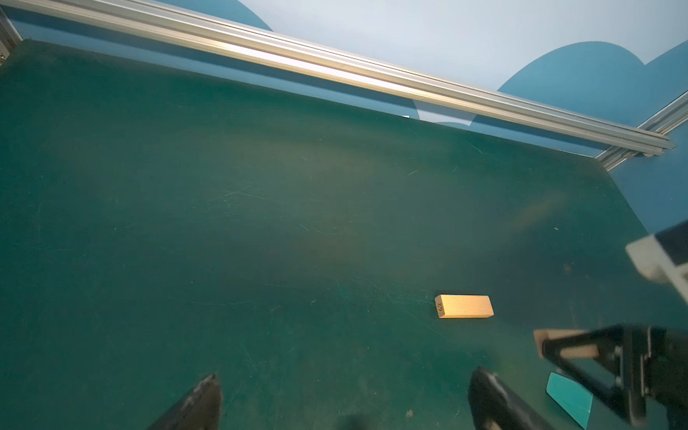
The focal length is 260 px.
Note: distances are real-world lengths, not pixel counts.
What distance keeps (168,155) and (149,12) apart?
15.8cm

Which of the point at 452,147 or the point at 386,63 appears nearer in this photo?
the point at 386,63

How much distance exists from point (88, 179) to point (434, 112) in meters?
0.536

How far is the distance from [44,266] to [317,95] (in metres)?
0.404

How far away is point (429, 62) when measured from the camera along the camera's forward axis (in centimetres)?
44.8

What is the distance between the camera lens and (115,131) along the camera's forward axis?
1.082 ft

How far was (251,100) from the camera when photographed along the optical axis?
1.381ft

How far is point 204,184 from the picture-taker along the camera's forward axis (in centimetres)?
32.7

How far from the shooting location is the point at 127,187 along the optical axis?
300 millimetres

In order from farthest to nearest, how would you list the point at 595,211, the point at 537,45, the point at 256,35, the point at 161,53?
1. the point at 595,211
2. the point at 537,45
3. the point at 161,53
4. the point at 256,35

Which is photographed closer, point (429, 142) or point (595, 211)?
point (429, 142)

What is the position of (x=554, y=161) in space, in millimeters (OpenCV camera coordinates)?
(479, -112, 598)

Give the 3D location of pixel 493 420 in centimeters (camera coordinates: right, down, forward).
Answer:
(4.4, 5.7, 7.4)

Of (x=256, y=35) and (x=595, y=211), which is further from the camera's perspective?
(x=595, y=211)

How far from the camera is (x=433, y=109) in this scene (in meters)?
0.513

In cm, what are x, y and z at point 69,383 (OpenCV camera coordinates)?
(-22.5, 12.9, 20.5)

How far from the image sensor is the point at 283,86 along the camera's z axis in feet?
1.477

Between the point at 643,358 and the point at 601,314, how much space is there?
1.039ft

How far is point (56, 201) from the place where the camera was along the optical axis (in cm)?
27.2

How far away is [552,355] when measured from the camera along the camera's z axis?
0.787 ft

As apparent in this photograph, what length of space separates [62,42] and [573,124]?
34.15 inches

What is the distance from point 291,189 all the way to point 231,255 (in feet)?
0.379

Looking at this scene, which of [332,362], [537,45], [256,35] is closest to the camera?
[332,362]
